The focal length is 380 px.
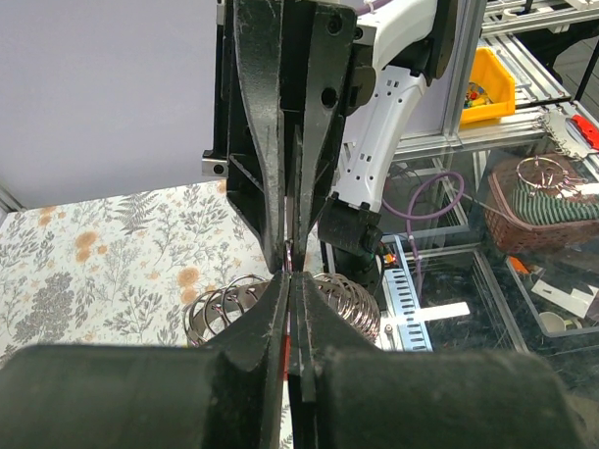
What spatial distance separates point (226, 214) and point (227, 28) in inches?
23.87

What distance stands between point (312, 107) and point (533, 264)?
584 mm

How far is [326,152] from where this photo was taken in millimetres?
206

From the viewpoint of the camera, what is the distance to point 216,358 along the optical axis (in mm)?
33

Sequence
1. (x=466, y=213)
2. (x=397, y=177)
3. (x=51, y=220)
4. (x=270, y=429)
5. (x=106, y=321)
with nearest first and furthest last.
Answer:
(x=270, y=429)
(x=106, y=321)
(x=466, y=213)
(x=397, y=177)
(x=51, y=220)

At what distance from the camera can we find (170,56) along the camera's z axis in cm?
68.0

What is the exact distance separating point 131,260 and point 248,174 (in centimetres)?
61.9

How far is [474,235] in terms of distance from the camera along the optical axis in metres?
0.657

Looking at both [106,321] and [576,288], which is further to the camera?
[106,321]

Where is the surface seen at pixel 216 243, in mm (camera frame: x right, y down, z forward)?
(-158, 37, 723)

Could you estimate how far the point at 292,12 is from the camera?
17.3cm

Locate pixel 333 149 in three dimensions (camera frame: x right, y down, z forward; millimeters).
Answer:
(19, -41, 208)

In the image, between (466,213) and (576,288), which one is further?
(466,213)

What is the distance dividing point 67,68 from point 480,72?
881 millimetres

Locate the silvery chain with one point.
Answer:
(345,293)

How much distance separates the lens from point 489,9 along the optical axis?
1.166 meters

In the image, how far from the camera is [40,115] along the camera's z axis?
74.5 cm

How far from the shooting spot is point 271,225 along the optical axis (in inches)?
6.11
